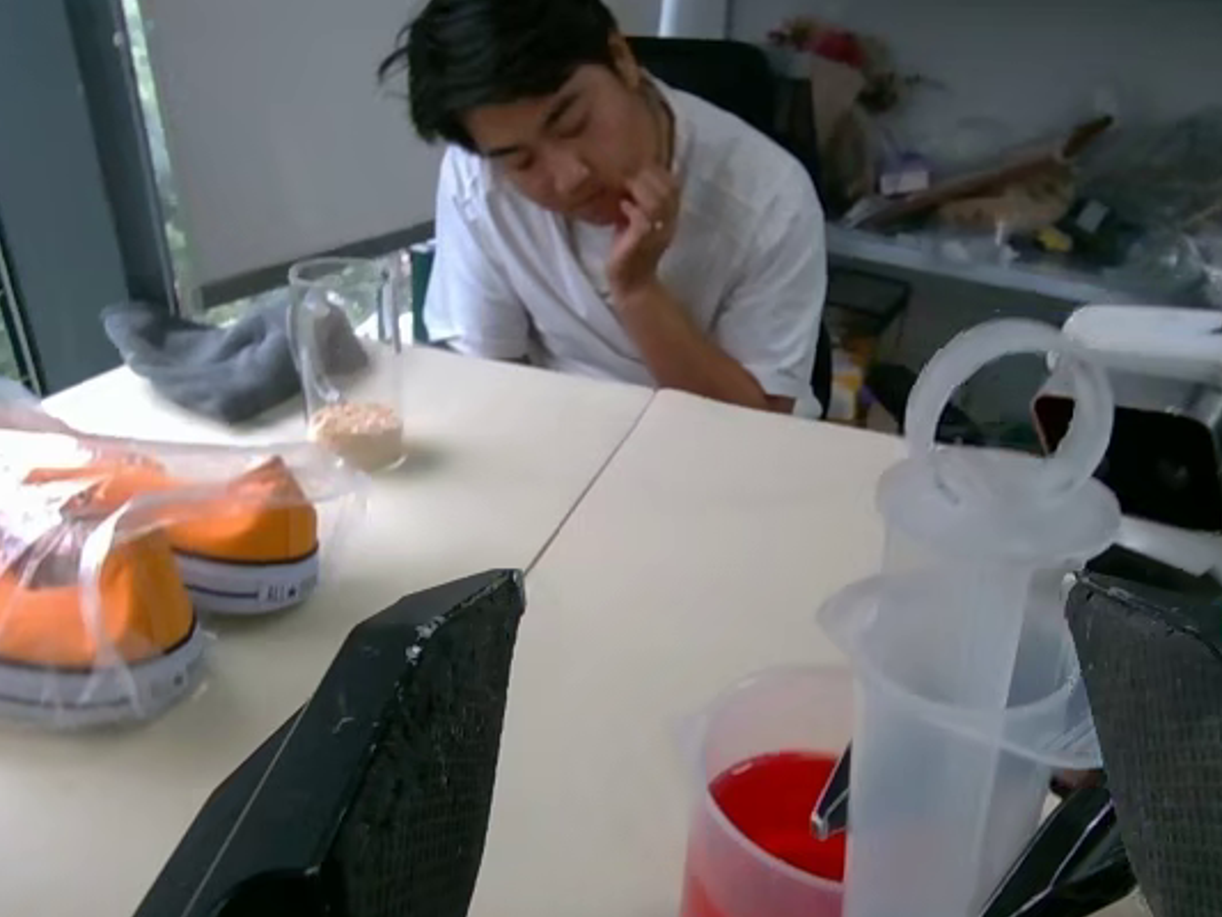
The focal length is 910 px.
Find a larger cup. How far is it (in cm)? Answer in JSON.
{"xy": [342, 296], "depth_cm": 53.5}
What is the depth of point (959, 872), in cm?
15.2
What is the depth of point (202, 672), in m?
0.400
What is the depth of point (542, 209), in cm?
99.0
